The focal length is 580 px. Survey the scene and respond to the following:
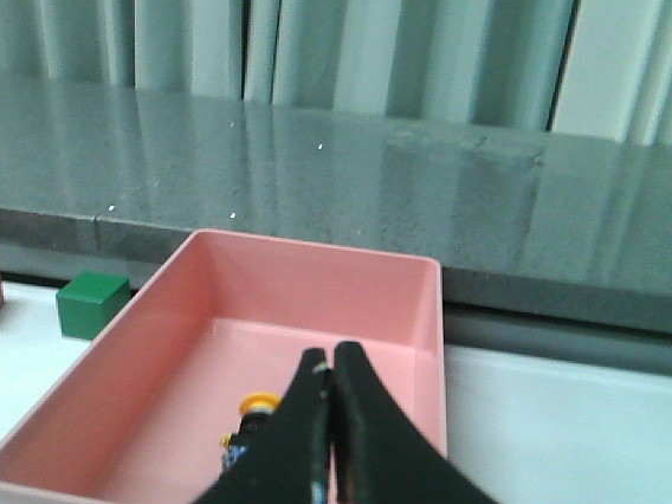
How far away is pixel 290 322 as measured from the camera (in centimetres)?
59.8

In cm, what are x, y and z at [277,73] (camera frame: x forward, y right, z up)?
(113.8, -11.6, 35.1)

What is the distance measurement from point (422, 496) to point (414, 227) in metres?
0.58

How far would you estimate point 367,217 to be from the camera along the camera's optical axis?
65.8 cm

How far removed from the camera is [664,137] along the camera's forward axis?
1065mm

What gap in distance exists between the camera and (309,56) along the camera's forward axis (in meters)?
1.14

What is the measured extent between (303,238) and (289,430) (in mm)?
499

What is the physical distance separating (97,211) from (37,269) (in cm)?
10.4

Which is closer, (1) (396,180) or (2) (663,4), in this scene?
(1) (396,180)

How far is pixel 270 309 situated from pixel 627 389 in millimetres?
351

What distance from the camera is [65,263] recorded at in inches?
24.57

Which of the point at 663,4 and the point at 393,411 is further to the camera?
the point at 663,4

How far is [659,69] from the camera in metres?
1.01

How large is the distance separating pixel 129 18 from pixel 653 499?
45.42 inches

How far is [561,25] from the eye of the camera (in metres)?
1.03

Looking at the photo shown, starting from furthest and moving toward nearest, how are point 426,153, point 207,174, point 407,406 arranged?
point 426,153
point 207,174
point 407,406

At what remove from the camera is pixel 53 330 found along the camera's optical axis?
22.50 inches

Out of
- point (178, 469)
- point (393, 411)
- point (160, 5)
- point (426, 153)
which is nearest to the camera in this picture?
point (393, 411)

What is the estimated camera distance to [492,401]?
21.05 inches

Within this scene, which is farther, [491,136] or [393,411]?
[491,136]

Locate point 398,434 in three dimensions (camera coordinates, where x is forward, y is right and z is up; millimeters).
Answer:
(81, 8, -25)

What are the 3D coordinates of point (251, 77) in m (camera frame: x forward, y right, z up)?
(1.155, -0.169, 0.350)

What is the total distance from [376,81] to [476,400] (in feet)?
2.49
